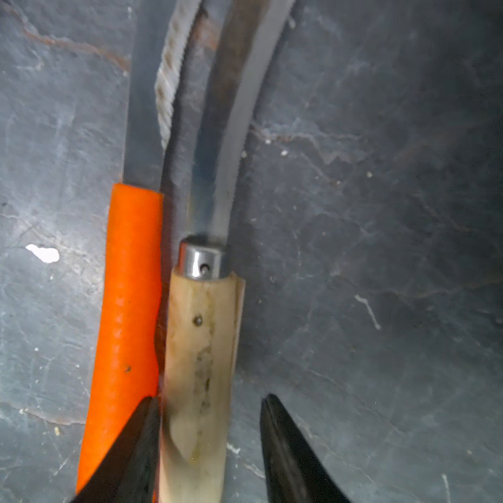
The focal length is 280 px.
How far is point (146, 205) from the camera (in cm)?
8.6
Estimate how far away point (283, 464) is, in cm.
7.0
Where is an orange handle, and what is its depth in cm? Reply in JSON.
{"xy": [126, 364], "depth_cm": 9.1}
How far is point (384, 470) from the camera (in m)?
0.115
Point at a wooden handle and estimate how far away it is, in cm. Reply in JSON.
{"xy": [204, 315], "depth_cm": 8.0}
